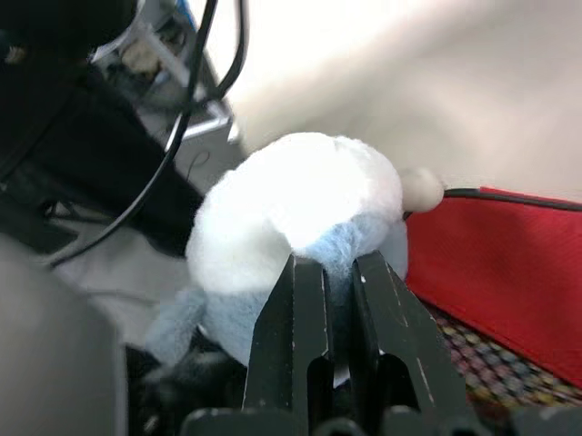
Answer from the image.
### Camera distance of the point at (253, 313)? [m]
Its depth is about 0.100 m.

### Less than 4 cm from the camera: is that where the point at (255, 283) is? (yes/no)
no

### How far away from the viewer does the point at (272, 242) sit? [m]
About 0.095 m from the camera.

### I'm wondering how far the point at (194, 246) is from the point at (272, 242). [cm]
Close to 3.3 cm.

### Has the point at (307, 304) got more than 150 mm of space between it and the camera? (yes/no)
no

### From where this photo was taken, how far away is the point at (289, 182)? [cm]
Around 9.5 cm.

